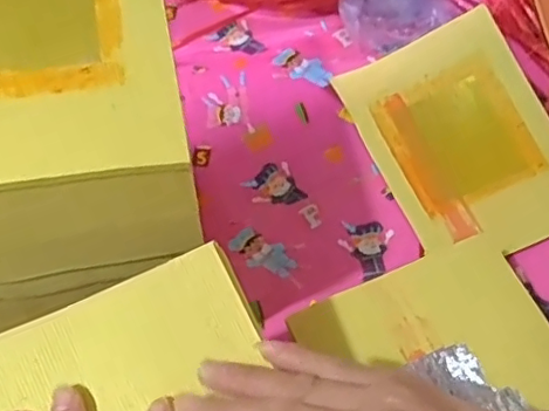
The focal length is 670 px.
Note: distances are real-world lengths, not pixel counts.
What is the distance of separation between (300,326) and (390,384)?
17.0cm

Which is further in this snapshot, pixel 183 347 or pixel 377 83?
pixel 377 83

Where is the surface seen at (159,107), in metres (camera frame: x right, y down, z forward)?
(-0.052, -0.045, 0.330)

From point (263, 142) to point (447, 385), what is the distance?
29.7 cm

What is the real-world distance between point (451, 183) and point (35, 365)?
370 millimetres

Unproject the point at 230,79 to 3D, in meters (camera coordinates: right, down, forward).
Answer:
(-0.040, -0.120, 0.664)

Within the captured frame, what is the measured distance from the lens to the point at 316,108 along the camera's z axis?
0.634m

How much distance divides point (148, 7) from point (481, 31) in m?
0.369

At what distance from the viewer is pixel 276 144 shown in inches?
24.42

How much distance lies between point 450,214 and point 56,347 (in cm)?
34.2

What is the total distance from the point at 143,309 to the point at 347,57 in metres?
0.405

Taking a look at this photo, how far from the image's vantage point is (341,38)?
2.220ft

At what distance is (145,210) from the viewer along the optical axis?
14.06 inches

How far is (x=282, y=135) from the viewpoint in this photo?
24.54 inches

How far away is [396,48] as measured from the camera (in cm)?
65.5

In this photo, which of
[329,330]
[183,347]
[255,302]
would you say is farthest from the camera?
[255,302]

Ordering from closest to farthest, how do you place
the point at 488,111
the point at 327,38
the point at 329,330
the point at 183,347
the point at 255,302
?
1. the point at 183,347
2. the point at 329,330
3. the point at 255,302
4. the point at 488,111
5. the point at 327,38

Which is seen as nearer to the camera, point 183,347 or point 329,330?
point 183,347

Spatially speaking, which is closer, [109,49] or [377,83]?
[109,49]

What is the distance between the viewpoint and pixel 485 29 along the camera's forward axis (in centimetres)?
61.8

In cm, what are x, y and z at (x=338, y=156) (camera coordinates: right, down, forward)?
(6.0, -4.4, 60.6)

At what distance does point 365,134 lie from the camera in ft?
2.004

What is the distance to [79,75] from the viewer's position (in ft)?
1.124
